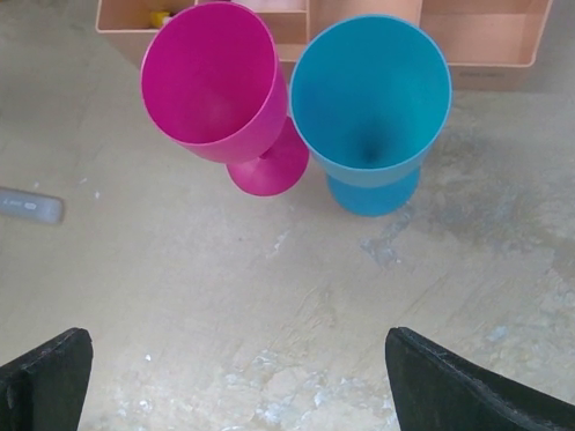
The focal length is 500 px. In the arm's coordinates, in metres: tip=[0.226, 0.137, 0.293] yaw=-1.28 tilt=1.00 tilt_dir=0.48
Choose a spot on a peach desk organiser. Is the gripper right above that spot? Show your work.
Peach desk organiser: at (487, 31)
Where the gripper would land: (338, 327)
Gap right in the image: about 0.125 m
Gap up in the image: about 0.235 m
Image right, in the arm's axes = (cos(yaw), sin(yaw)) = (cos(-1.28), sin(-1.28)) = (0.287, -0.958)
Image up, in the arm's axes = (-sin(yaw), cos(yaw)) = (0.958, 0.287)
Move = gap right * image right + gap up * image up = 0.125 * (0.287, -0.958) + 0.235 * (0.958, 0.287) = (0.261, -0.052) m
Goal = tip + move = (0.226, 0.137) + (0.261, -0.052) = (0.487, 0.085) m
Length of the move = sqrt(0.261^2 + (-0.052)^2) = 0.266 m
Lined up (within 0.02 m)? 0.266 >= 0.02, so no
